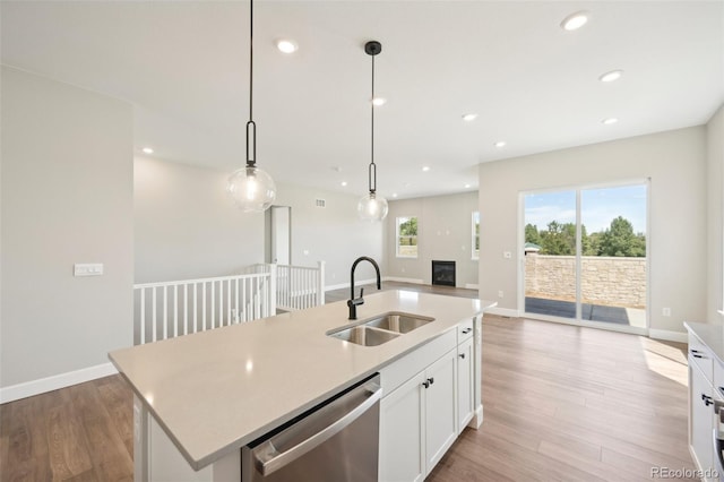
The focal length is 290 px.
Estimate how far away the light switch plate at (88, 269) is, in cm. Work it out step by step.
Edges: (72, 270), (103, 269)
Actual span ≈ 29.7 cm
Span in the image = √((103 − 72)² + (270 − 269)²) = 31 px
Distance from the camera = focal length × actual span / span in the image = 290 × 29.7 / 31 = 277.8 cm
